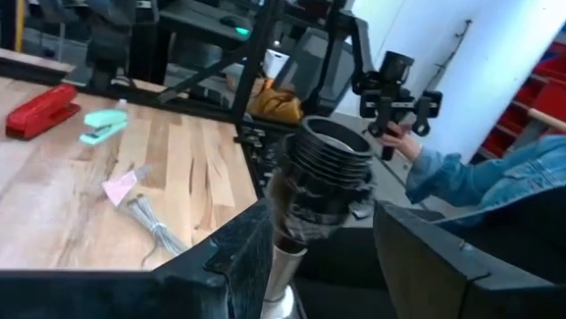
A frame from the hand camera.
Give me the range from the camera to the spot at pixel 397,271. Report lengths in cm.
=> 8.3 centimetres
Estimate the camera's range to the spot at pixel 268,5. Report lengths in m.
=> 0.792 metres
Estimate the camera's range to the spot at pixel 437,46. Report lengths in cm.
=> 313.1 centimetres
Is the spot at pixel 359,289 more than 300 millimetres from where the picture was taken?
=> yep
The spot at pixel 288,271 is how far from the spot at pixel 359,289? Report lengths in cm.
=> 45.9 centimetres
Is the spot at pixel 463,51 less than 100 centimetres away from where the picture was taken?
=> nope
